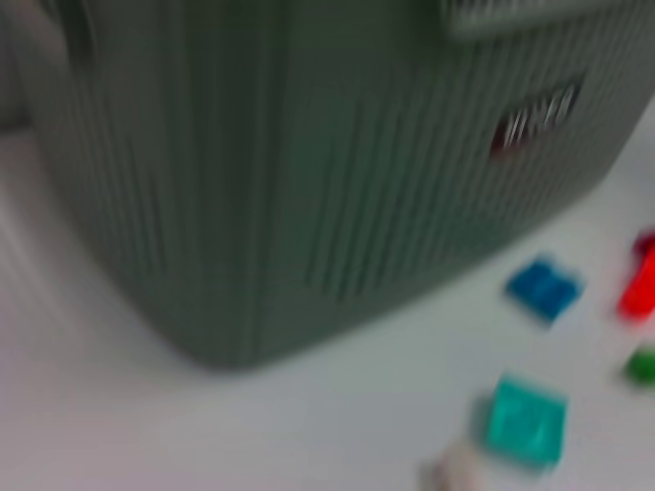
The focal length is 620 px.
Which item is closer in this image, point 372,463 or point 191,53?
point 191,53

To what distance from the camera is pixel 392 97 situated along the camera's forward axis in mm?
211

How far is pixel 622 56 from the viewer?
0.302 meters

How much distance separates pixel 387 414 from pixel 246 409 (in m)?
0.067

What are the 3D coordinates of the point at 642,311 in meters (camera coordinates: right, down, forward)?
(0.182, 0.035, 0.357)

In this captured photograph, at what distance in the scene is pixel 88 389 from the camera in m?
0.283

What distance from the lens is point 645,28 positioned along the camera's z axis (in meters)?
0.299

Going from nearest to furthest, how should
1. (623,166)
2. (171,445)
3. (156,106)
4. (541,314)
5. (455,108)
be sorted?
(156,106), (455,108), (171,445), (541,314), (623,166)

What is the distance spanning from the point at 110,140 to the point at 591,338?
27.4cm

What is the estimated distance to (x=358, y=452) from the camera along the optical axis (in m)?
0.280

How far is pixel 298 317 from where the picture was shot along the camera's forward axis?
0.896 feet

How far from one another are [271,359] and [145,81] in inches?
5.56

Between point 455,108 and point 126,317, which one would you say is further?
point 126,317

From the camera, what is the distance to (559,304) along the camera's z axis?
1.155ft

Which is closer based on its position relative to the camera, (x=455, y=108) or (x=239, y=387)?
(x=455, y=108)

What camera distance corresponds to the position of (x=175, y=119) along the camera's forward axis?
7.75 inches

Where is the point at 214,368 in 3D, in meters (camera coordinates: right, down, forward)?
(-0.048, 0.054, 0.282)

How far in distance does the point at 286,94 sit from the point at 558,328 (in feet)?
0.788

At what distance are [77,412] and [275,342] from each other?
0.299ft

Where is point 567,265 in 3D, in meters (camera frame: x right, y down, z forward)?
(0.155, 0.010, 0.394)

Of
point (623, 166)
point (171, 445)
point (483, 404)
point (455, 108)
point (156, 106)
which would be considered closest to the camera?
point (156, 106)

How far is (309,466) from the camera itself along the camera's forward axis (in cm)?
27.1

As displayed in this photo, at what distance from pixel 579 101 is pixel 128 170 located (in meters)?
0.211
